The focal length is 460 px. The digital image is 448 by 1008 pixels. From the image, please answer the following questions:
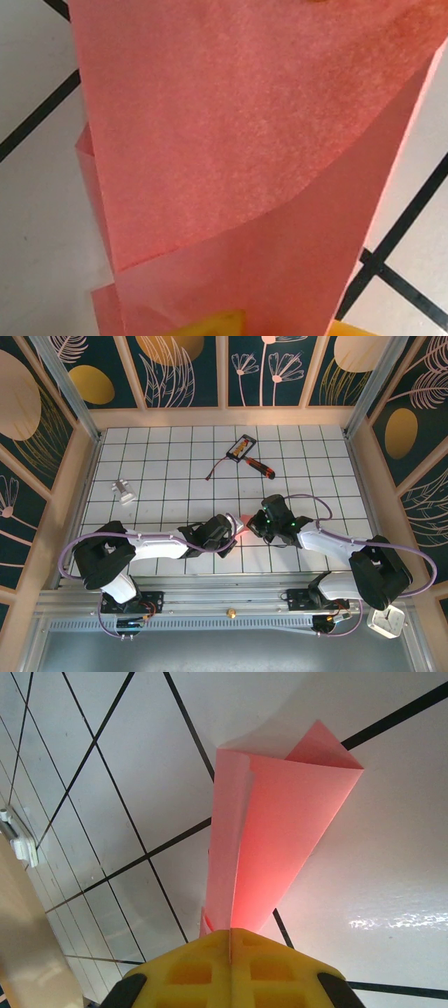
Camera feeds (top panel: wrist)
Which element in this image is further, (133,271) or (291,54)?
(133,271)

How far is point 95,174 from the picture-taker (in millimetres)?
133

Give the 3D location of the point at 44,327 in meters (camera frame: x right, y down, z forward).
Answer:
(-0.046, 0.042, 0.124)

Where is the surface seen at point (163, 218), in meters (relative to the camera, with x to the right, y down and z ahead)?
(-0.015, 0.013, 0.118)

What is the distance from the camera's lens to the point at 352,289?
0.409 feet

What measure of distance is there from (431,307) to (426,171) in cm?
3.8

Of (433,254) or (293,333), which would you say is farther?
(433,254)

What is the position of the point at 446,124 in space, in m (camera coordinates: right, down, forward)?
(0.067, -0.013, 0.134)

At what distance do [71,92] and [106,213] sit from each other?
0.125 feet

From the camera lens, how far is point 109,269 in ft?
0.416

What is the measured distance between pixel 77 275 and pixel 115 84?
5.3 centimetres

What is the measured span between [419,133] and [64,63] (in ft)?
0.354

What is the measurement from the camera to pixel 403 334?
122 millimetres

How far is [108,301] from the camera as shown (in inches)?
4.92

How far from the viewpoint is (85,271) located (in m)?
0.127

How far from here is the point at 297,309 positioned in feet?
0.262

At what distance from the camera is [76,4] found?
0.469 feet

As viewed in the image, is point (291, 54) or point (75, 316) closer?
point (291, 54)

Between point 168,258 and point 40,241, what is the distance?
0.038 m

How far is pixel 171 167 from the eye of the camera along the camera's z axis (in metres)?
0.117
